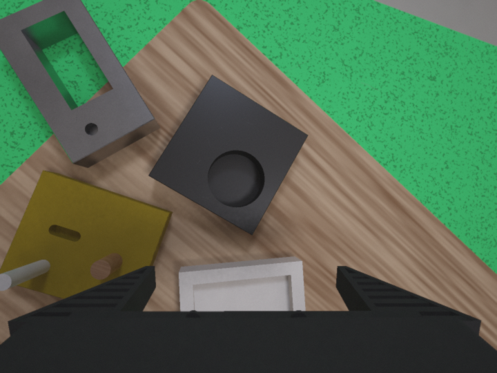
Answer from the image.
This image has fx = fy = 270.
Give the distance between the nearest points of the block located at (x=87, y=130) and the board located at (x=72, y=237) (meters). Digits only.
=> 0.010
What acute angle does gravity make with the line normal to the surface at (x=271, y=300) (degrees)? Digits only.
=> 0
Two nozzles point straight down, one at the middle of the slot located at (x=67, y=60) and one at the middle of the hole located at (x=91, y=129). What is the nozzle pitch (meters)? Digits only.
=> 0.046
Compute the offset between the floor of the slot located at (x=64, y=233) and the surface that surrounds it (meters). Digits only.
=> 0.008
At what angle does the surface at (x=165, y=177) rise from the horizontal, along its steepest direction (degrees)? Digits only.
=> 0
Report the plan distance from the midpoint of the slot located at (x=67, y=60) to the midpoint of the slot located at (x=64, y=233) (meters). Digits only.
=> 0.109
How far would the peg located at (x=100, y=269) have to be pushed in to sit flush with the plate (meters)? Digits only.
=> 0.022
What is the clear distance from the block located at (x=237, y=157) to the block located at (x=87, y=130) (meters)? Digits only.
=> 0.016
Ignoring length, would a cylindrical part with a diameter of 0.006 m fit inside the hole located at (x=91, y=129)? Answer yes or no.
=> yes
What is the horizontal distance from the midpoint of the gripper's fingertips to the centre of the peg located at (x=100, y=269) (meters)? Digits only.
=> 0.079
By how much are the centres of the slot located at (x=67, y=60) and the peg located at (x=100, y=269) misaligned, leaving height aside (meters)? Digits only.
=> 0.131
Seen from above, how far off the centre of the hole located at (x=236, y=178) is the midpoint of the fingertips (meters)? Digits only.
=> 0.054
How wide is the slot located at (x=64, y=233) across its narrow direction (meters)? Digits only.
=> 0.007
